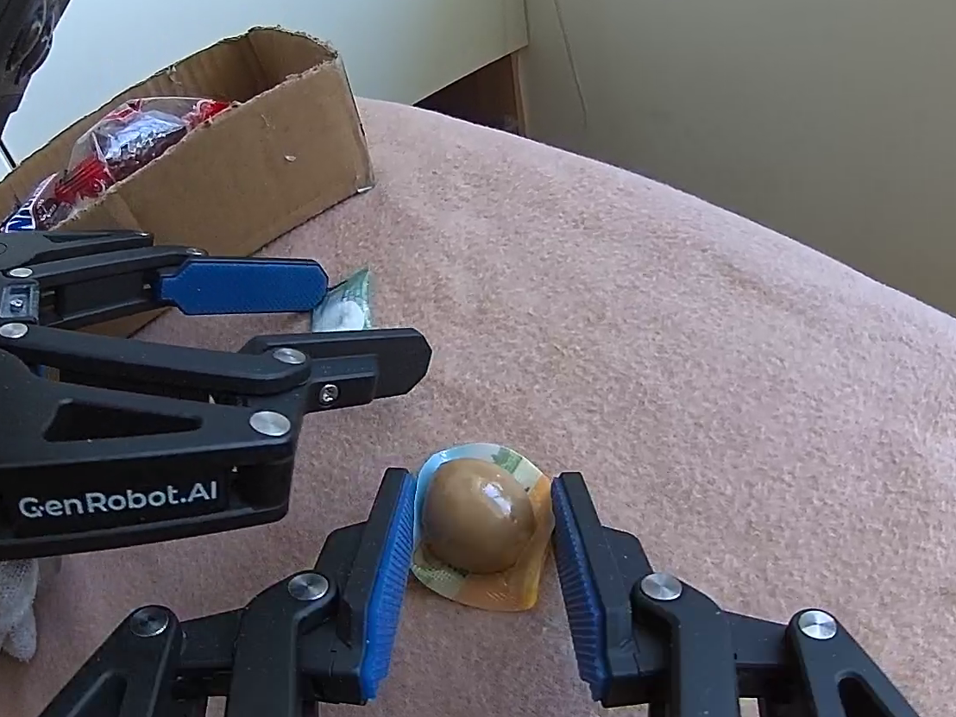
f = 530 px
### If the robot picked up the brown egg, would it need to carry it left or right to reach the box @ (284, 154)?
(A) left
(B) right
A

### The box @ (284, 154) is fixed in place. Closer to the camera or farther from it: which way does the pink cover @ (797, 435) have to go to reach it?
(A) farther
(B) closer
A

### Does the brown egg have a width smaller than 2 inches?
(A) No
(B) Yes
B

